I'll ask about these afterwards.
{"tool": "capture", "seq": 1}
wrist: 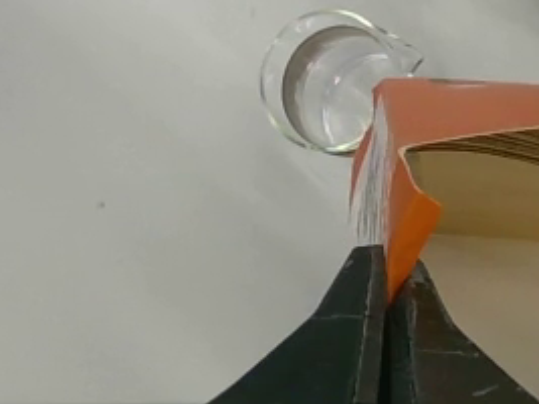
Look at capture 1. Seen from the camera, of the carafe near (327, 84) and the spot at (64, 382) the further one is the spot at (64, 382).
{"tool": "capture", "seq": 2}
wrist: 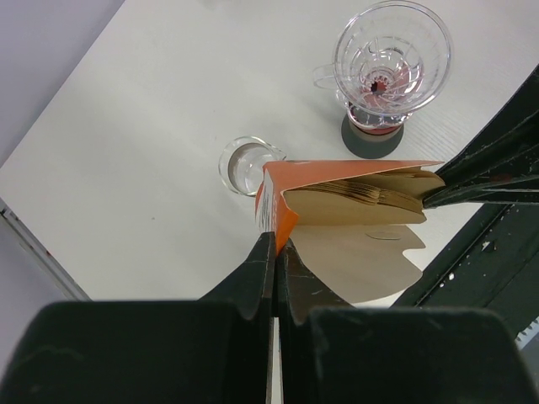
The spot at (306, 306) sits 7cm from the camera.
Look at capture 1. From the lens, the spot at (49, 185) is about 61cm away.
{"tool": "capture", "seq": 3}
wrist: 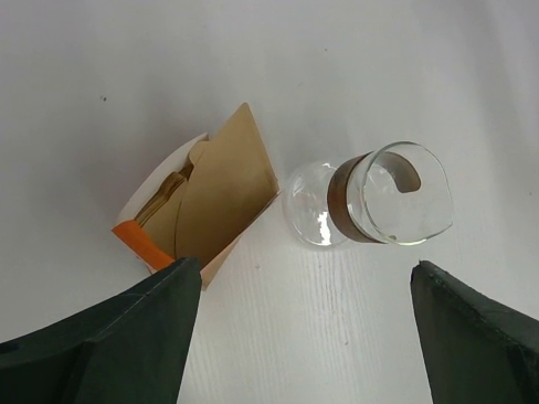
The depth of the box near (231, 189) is 34cm.
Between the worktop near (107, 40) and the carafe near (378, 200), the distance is 26cm.
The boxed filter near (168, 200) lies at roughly 29cm from the camera.
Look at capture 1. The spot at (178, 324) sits 57cm from the camera.
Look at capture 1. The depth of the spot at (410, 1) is 52cm.
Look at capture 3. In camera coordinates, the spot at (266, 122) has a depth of 41cm.
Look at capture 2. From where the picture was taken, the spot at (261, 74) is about 55cm away.
